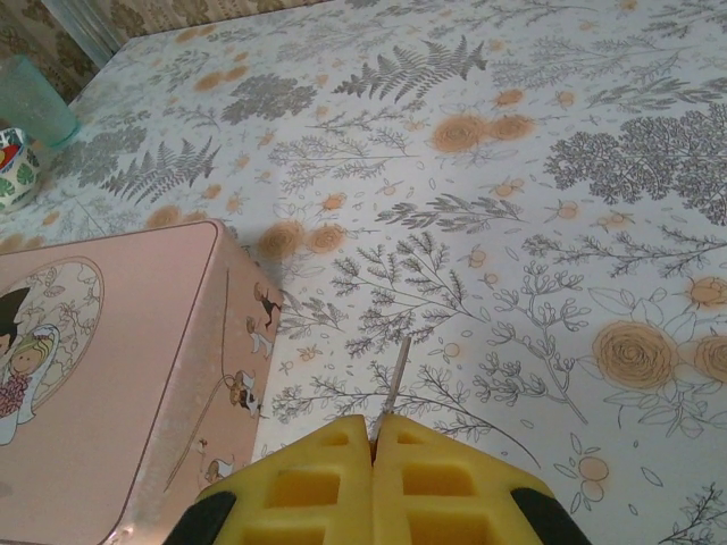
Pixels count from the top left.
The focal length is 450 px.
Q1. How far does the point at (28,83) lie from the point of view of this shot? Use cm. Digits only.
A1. 54.4

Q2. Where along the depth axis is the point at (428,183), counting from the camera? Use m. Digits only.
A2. 0.351

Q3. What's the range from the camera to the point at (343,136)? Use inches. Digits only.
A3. 16.5

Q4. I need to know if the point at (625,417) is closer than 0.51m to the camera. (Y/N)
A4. Y

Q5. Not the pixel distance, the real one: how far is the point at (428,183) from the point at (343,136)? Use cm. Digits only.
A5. 11.3

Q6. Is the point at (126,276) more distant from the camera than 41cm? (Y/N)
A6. N

